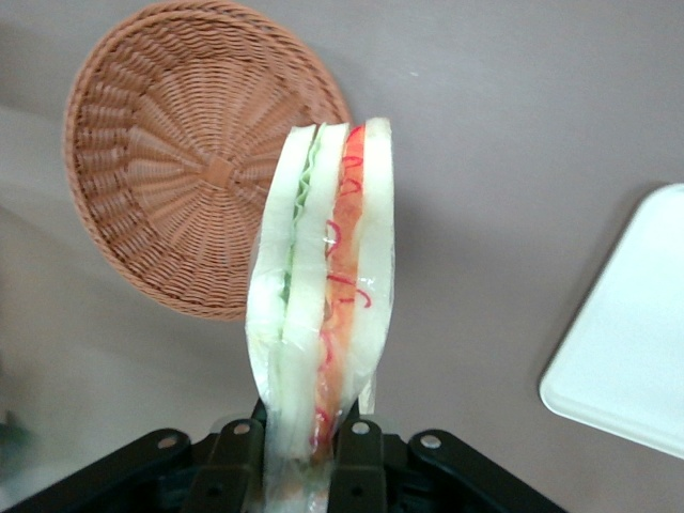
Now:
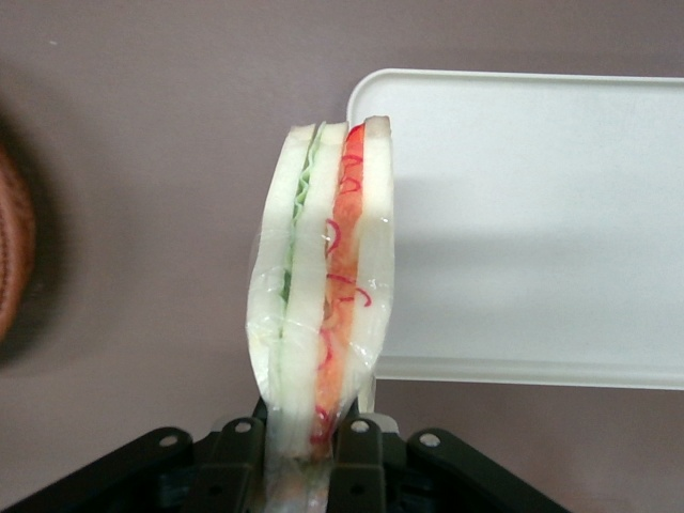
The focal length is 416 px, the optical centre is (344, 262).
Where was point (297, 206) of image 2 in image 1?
moved
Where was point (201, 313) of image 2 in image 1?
[435, 320]
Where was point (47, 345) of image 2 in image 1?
hidden
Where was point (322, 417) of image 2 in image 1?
moved
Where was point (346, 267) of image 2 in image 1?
moved
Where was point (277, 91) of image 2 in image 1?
[584, 169]
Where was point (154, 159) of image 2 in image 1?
[455, 190]
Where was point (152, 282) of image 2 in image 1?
[407, 284]
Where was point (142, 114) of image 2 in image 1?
[463, 152]
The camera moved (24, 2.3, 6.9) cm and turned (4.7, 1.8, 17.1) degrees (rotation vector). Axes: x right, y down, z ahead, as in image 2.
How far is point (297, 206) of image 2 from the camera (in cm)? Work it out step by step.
Match in image 1: it moved, so can't triangulate
Depth ≈ 15.5 cm
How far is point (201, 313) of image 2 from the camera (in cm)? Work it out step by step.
Match in image 1: (435, 320)
Lens distortion: small
With the camera's turn undone = (435, 320) rotated by (-4.7, -1.8, -17.1) degrees = (441, 326)
Shift in x = 441 − 201 = 240 px
Pixels from centre = 441 − 344 = 97 px
Depth = (focal length × move right − pixels from centre × move ahead) ÷ shift = (416 × 24 − 97 × 6.9) ÷ 240 = (9984 − 669.3) ÷ 240 = 9314.7 ÷ 240 = 38.8 cm
